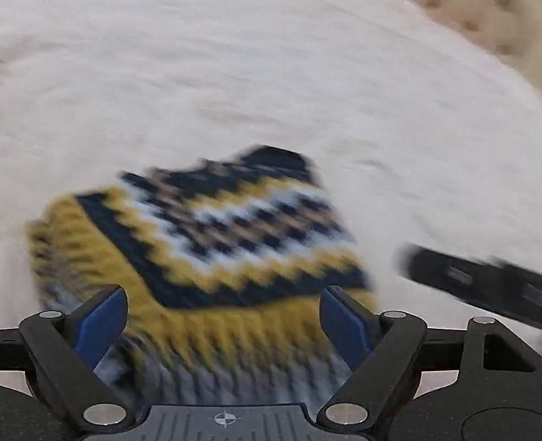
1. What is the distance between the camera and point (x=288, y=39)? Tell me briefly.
Point (x=288, y=39) is at a depth of 26.4 in.
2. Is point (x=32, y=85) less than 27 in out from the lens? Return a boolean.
True
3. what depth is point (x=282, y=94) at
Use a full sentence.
In this image, the depth of point (x=282, y=94) is roughly 20.7 in.
